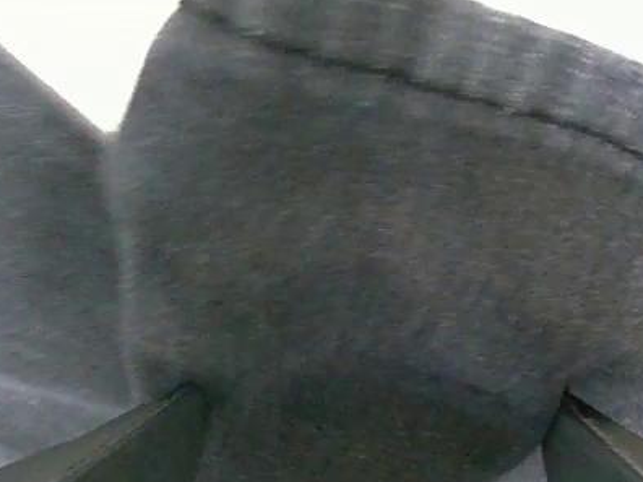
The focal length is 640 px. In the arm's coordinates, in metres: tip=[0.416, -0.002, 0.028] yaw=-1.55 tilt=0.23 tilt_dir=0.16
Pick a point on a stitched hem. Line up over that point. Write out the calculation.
Stitched hem: at (567, 117)
Spot straight below the gripper: (369, 403)
Error right in the picture: about 0.035 m
Error up in the picture: about 0.066 m
Picture right, in the arm's axes = (cos(yaw), sin(yaw)) = (cos(-1.55), sin(-1.55)) = (0.021, -1.000)
Picture up, in the arm's axes = (-sin(yaw), cos(yaw)) = (1.000, 0.021)
Move = error right * picture right + error up * picture up = 0.035 * (0.021, -1.000) + 0.066 * (1.000, 0.021) = (0.067, -0.034) m
Goal = tip + move = (0.416, -0.002) + (0.067, -0.034) = (0.483, -0.036) m
Distance to move = sqrt(0.067^2 + (-0.034)^2) = 0.075 m
Lined up to begin with (within 0.02 m)? 0.075 >= 0.02, so no
